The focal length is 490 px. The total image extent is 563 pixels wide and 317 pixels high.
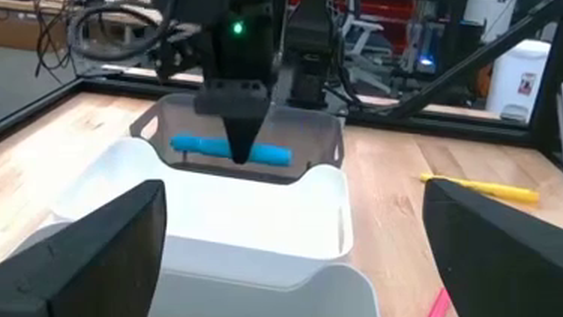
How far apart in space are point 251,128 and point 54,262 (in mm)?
368

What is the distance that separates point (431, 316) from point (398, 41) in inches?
166.07

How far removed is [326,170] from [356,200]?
147 millimetres

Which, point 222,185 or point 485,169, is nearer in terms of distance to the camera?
point 222,185

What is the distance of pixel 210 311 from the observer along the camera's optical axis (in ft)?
0.984

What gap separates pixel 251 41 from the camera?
40.2 cm

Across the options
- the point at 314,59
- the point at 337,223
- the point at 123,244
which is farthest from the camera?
the point at 314,59

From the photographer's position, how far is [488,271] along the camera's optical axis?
3.41 inches

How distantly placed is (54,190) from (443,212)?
0.457 m

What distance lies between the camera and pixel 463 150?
0.726 metres

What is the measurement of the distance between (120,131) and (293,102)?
0.264 meters

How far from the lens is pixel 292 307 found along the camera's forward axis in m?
0.292

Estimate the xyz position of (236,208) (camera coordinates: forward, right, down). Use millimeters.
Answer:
(386, -36, 38)

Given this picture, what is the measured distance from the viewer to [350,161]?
63.6 centimetres

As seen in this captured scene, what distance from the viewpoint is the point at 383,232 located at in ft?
1.588

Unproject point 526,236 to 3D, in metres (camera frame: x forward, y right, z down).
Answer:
(0.079, 0.038, 0.012)

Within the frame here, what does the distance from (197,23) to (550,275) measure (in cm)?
31.4

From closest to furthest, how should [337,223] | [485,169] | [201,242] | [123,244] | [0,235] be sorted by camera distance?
[123,244] < [201,242] < [337,223] < [0,235] < [485,169]

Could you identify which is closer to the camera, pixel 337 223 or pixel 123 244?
pixel 123 244

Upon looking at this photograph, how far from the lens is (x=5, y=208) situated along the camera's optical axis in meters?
0.438

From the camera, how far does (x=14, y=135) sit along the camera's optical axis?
581 millimetres

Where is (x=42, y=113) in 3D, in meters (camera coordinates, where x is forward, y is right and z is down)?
(0.658, -0.334, -0.063)

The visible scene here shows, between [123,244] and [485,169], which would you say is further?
[485,169]
